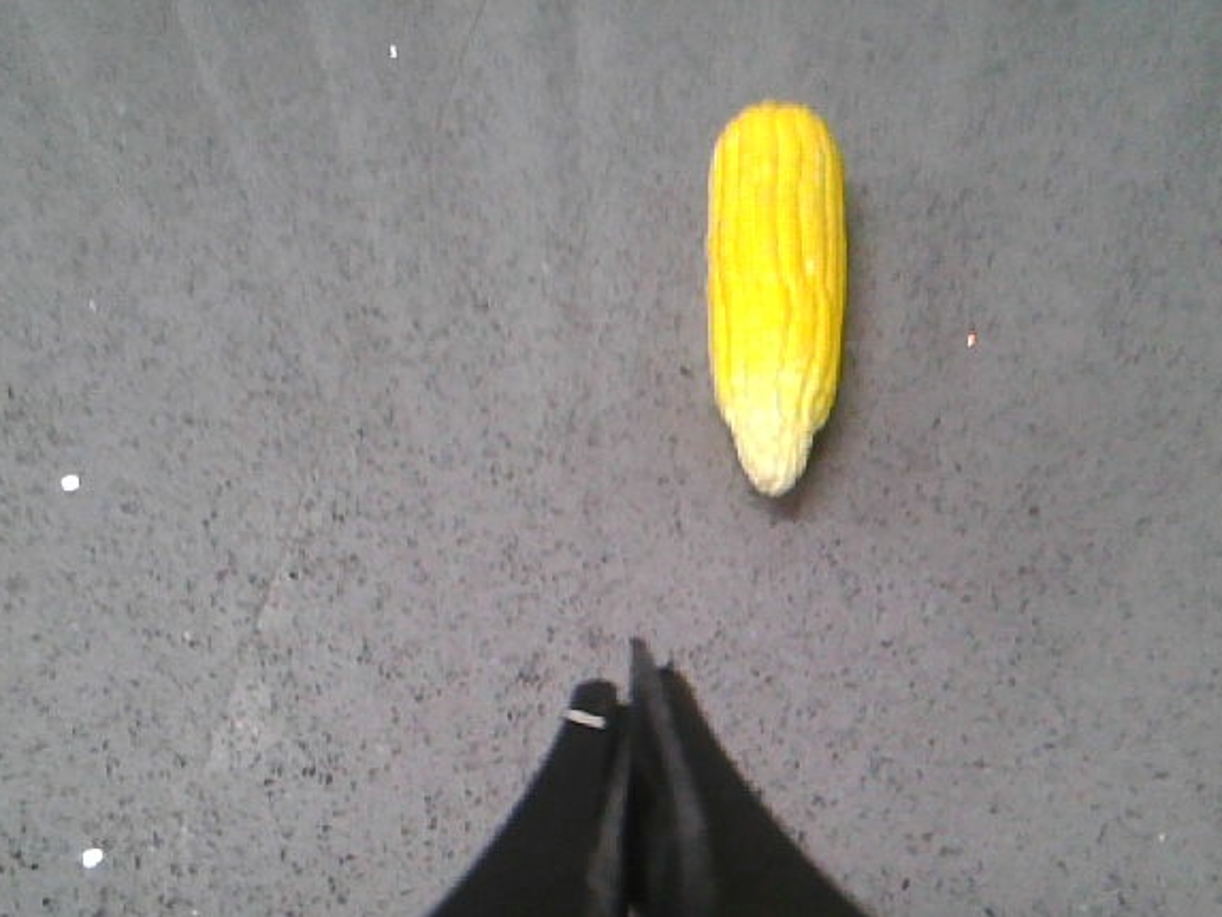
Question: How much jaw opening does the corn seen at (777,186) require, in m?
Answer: 0.046 metres

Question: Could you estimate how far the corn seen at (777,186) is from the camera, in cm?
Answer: 38.0 centimetres

